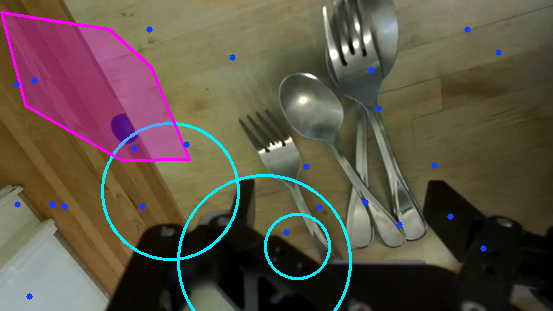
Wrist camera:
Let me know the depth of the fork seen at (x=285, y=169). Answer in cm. 23.1cm.
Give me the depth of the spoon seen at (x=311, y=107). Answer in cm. 19.8cm.
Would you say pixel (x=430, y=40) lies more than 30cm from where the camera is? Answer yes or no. No.
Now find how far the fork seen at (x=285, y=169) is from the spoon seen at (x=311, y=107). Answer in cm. 5.4cm.
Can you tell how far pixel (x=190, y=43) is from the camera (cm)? 19.3cm.
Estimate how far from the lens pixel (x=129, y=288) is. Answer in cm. 8.3cm.
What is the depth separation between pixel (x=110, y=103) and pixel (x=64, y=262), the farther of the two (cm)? 30.6cm.
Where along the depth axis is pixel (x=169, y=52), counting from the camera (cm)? 19.6cm.
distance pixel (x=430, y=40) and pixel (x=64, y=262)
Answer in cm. 175.4cm.
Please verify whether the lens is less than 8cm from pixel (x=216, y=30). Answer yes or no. No.
